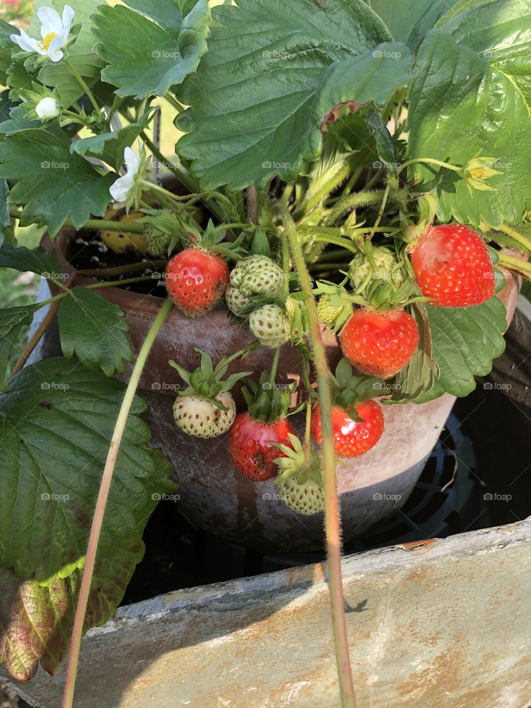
Query: Where along the depth axis is the white unripe strawberry near (204, 415), counting from the camera in centimetres?
Result: 41.7 centimetres
Query: I want to know how far the terracotta pot is from the camera. In centimetres, please.
Result: 47.6 centimetres
Query: What's farther from the viewpoint: the point at (498, 480) or the point at (106, 411)?
Result: the point at (498, 480)
Query: distance from camera to the ripe red strawberry near (453, 266) in centimetres?
Result: 40.7 centimetres
